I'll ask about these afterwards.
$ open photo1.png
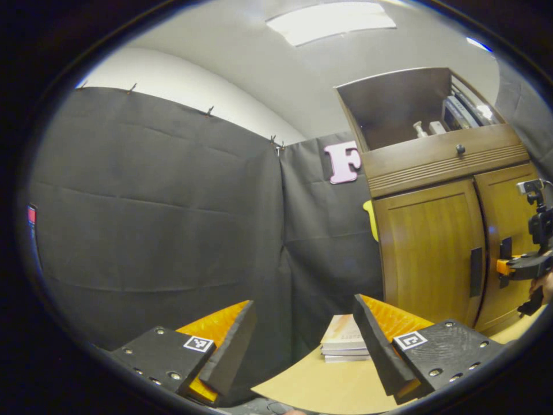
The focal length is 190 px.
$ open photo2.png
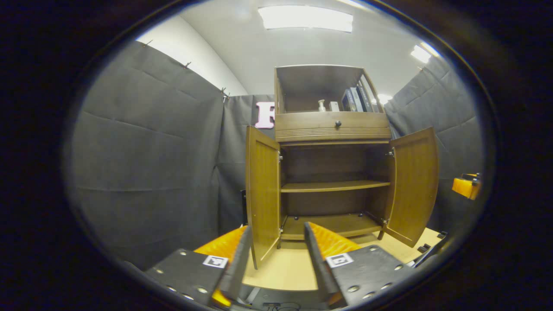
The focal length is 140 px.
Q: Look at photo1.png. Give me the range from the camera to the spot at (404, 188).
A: 11.5 in
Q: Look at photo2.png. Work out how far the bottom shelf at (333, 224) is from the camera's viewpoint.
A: 28.3 in
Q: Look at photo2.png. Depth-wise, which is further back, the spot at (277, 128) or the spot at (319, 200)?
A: The spot at (319, 200)
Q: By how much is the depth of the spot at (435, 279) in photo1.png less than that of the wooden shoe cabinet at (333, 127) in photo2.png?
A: 14.1 in
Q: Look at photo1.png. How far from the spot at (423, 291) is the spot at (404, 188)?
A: 10.0 in
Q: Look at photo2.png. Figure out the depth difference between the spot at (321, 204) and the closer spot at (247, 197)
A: 20.0 in
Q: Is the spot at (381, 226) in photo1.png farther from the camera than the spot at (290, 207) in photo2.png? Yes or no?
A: No
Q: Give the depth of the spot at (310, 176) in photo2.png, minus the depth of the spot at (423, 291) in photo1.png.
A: 26.6 in
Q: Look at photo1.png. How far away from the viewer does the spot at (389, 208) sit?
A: 12.0 in
